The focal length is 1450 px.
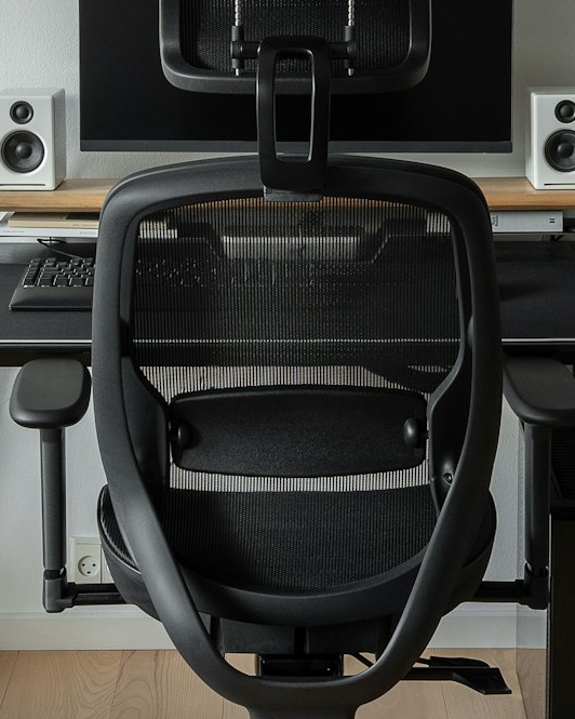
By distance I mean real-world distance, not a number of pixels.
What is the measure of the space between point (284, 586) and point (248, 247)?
39 centimetres

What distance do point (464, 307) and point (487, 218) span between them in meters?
0.10

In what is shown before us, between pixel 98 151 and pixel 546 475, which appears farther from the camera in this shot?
pixel 98 151

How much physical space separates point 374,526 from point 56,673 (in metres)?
1.28

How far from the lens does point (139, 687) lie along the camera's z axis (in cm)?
267

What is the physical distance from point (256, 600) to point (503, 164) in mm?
1249

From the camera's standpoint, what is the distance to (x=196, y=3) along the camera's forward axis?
220cm

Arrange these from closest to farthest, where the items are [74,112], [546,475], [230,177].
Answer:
[230,177] < [546,475] < [74,112]

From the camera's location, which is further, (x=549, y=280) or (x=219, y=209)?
(x=549, y=280)

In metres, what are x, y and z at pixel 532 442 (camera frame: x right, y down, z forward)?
(0.30, 0.10, 1.80)

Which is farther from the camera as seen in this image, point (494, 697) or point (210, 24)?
point (494, 697)

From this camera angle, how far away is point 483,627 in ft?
9.28

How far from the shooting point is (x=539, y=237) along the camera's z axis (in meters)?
2.56

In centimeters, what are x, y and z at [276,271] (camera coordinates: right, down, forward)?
(-1, -9, 152)

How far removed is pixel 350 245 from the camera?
4.96 feet

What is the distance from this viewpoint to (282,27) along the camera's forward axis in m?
2.22

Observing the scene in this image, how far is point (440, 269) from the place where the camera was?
5.06ft

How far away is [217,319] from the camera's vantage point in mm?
1539

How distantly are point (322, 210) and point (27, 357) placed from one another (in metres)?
0.64

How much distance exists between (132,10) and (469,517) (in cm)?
123

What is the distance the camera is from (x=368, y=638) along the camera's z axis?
165cm

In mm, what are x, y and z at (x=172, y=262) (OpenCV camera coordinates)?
(-122, -103, 1536)

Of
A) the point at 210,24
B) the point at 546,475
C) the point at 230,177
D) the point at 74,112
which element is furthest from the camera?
the point at 74,112
